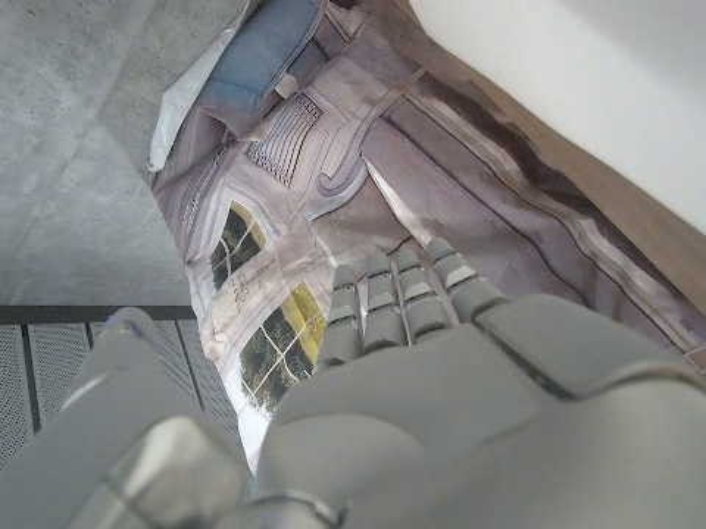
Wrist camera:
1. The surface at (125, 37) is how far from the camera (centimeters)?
84.5
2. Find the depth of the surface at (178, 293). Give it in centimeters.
177.0
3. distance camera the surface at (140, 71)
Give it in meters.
0.915
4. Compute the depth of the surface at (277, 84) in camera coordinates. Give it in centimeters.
89.3
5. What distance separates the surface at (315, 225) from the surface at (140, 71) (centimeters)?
69.2
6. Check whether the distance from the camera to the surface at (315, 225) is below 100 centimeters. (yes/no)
yes
